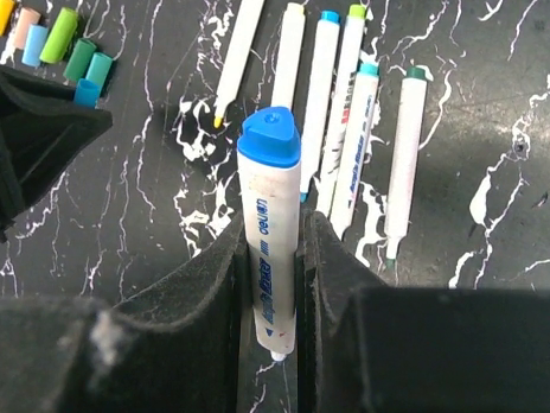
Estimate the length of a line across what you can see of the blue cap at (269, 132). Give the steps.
True span ≈ 1.1 cm
Endpoints: (269, 108), (269, 165)
Span in the image = 165 - 108 = 57 px
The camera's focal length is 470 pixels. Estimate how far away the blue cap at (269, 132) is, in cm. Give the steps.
Depth = focal length * true span / span in the image = 470 * 1.1 / 57 = 9.1 cm
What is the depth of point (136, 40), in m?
0.32
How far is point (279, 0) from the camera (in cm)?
28.5
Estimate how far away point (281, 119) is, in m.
0.09
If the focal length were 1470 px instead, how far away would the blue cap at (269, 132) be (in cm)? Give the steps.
Depth = focal length * true span / span in the image = 1470 * 1.1 / 57 = 28.4 cm
